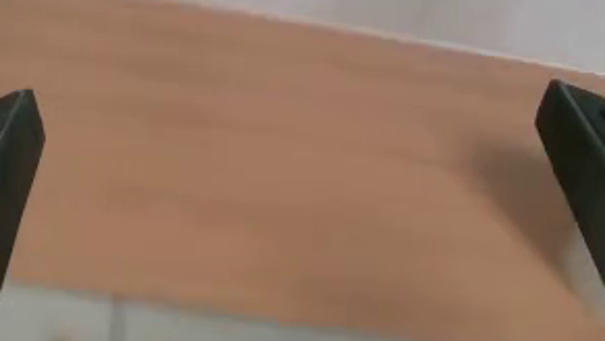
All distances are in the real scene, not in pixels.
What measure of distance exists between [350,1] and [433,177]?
1.312 ft

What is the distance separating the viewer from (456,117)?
2.832ft

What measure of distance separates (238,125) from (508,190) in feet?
0.969

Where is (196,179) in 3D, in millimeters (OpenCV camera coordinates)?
(-103, 8, 638)

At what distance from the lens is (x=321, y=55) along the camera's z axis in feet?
3.070

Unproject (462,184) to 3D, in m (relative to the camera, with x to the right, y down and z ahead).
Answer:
(0.165, 0.013, 0.734)

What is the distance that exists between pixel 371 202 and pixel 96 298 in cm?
28.0

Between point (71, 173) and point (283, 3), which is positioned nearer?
point (71, 173)

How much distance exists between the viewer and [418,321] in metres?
0.554

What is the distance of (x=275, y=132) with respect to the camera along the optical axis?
73.9cm

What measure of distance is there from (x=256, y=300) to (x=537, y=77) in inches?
25.87

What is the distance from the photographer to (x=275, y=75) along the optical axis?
33.43 inches

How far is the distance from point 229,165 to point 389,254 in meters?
0.178

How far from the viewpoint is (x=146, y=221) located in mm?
575

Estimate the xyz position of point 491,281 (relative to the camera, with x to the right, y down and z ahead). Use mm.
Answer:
(162, 96, 614)

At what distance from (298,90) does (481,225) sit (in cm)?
27.9

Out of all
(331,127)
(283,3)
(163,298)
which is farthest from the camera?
(283,3)

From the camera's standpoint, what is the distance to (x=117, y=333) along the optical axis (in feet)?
1.810

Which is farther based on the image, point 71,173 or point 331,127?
point 331,127

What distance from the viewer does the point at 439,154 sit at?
2.540ft

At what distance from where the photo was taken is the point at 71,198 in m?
0.578

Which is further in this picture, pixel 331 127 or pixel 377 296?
pixel 331 127

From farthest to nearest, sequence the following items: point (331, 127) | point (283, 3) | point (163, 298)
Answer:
1. point (283, 3)
2. point (331, 127)
3. point (163, 298)
